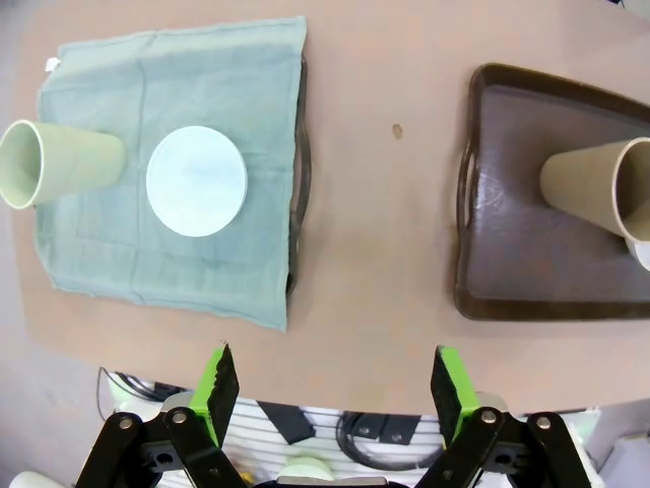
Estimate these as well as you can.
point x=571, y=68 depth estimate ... 12.1 in
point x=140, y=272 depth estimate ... 17.5 in
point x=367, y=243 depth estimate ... 16.1 in
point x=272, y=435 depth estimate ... 22.6 in
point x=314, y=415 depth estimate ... 21.0 in
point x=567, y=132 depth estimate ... 12.9 in
